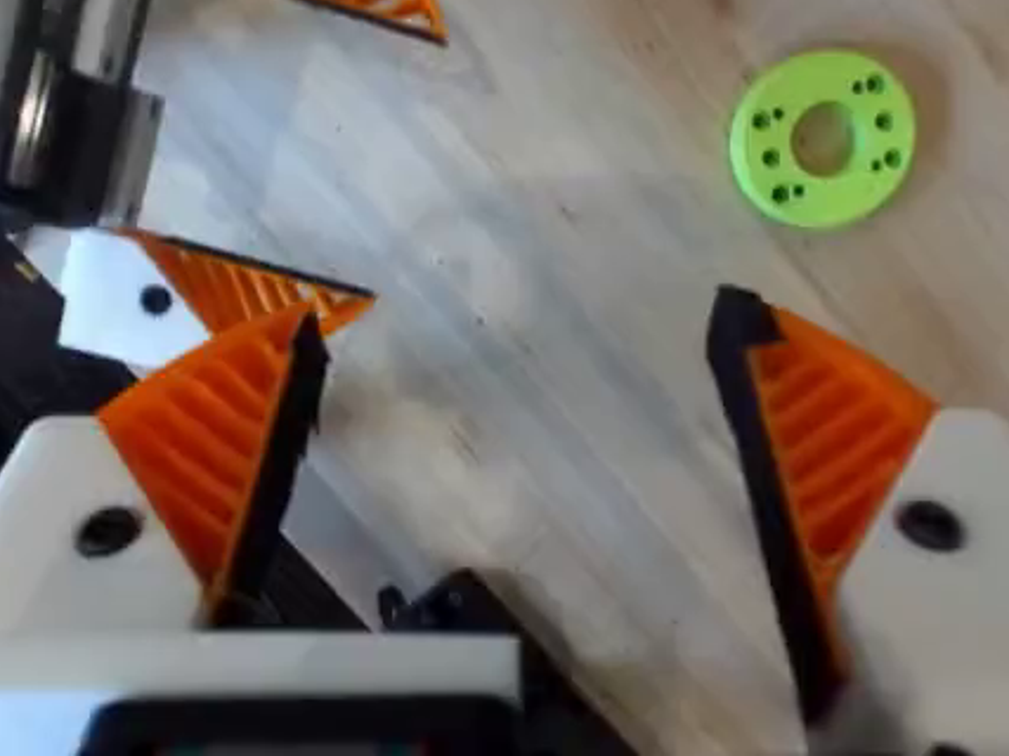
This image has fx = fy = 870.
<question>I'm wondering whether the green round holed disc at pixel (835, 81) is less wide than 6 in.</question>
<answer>Yes.</answer>
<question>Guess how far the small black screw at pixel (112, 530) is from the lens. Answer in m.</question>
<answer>0.14 m.</answer>
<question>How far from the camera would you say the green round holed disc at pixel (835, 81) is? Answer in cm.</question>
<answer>43 cm.</answer>
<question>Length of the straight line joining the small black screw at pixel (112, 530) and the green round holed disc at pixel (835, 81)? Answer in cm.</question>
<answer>40 cm.</answer>
